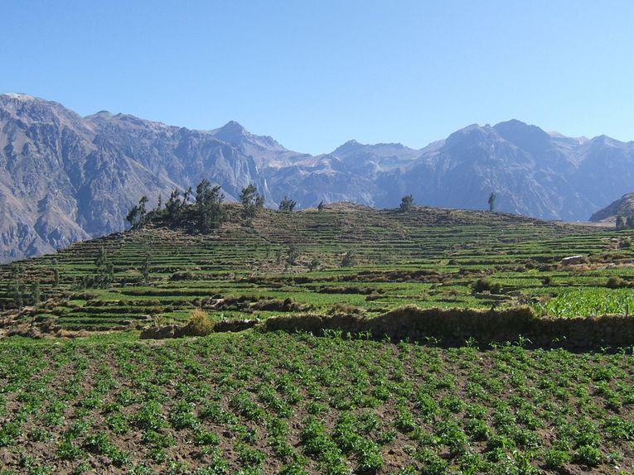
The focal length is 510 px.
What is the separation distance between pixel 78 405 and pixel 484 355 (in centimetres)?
2114

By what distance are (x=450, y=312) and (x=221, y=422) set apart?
19.7 m

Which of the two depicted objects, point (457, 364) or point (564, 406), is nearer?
point (564, 406)

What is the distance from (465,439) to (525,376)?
9.23 metres

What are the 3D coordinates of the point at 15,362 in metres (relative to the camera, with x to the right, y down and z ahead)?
(-15.88, 6.58, 26.72)

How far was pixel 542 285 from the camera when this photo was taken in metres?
65.5

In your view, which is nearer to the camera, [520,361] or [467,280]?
[520,361]

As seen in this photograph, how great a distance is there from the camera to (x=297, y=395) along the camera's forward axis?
21.5 meters

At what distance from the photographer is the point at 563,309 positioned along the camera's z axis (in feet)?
117

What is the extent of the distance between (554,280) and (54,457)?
65.0 metres

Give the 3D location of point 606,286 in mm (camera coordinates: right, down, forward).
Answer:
(33529, 5756, 58899)

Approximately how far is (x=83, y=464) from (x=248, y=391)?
8477 mm

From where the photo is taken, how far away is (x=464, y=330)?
3325 centimetres

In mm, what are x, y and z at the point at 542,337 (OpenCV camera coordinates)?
(14154, 6292, 31898)

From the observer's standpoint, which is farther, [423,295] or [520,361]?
[423,295]

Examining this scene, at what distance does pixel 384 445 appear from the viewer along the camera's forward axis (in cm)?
1718

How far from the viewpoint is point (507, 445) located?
16.8 metres

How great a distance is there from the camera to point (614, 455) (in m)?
16.1

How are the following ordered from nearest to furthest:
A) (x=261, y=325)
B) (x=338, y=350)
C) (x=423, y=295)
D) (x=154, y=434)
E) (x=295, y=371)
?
(x=154, y=434), (x=295, y=371), (x=338, y=350), (x=261, y=325), (x=423, y=295)

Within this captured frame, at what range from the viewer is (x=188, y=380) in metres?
23.9

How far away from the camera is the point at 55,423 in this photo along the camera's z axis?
17738 millimetres

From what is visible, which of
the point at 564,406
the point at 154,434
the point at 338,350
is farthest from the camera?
the point at 338,350

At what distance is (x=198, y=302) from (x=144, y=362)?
172 feet
